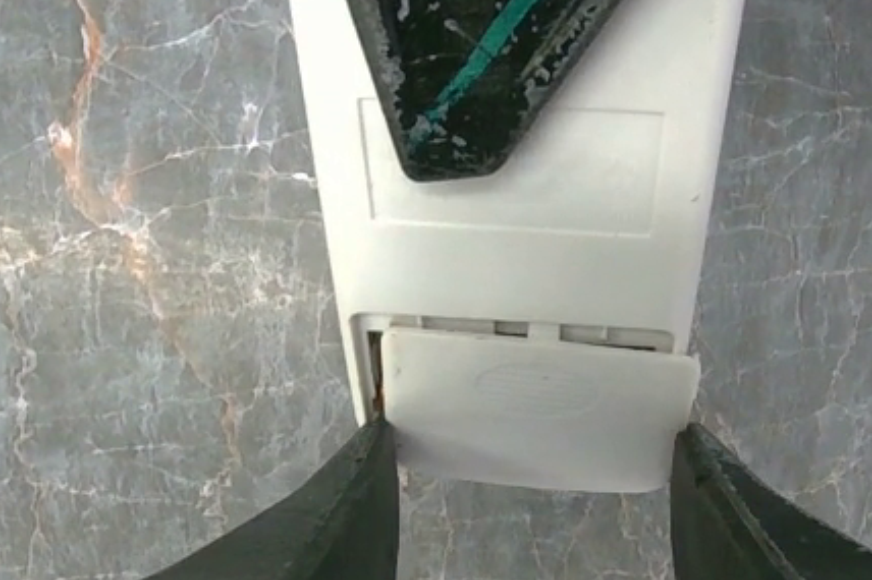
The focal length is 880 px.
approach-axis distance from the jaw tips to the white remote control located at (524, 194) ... 0.3 inches
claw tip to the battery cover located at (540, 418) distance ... 0.4 inches
